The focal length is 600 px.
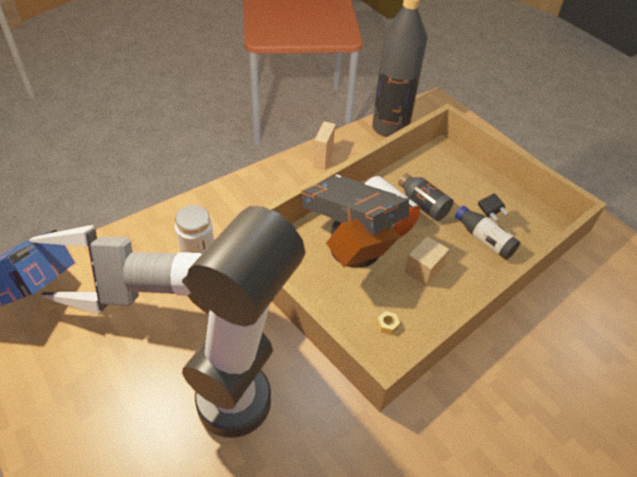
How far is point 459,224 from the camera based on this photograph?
46.31 inches

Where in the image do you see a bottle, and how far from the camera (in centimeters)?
[488,232], 111.3 centimeters

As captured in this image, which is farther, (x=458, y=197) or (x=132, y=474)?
(x=458, y=197)

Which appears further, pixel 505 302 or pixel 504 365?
pixel 505 302

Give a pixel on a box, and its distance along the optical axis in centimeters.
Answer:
(426, 260), 104.5 centimeters

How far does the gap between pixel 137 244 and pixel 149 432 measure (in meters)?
0.372

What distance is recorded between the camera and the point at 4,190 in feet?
7.454

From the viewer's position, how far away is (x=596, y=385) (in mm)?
958

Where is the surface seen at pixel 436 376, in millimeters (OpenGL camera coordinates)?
(190, -222, -957)

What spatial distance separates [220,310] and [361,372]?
0.344 meters

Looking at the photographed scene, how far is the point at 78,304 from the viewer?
0.956m

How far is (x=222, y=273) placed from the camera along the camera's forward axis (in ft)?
1.849

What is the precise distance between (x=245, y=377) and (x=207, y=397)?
0.235ft

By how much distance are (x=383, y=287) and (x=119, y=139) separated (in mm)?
1784

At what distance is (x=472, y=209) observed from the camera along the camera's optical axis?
1.206 metres

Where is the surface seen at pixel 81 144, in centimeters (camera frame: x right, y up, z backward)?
(-97.8, 38.8, -246.5)

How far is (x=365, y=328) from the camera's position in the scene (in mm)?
1007

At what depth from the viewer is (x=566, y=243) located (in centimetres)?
109.7

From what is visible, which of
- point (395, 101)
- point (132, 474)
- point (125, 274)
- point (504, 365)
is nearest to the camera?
point (132, 474)
